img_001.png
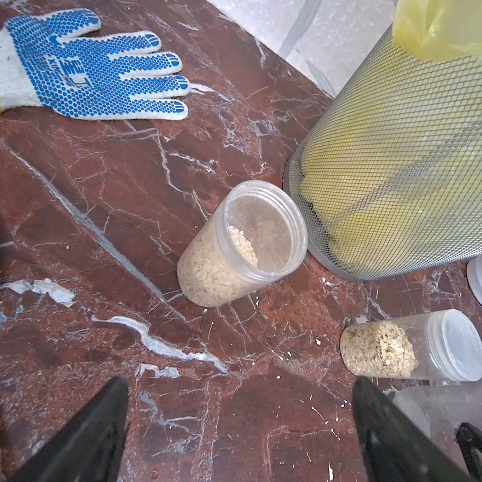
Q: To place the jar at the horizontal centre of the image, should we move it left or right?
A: Left.
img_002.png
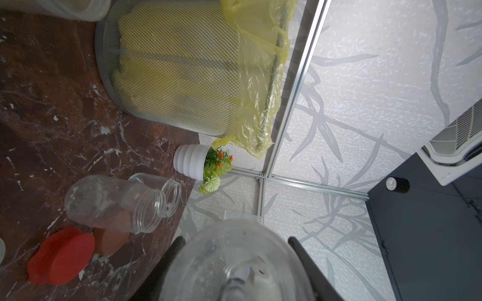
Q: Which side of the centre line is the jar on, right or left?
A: Left.
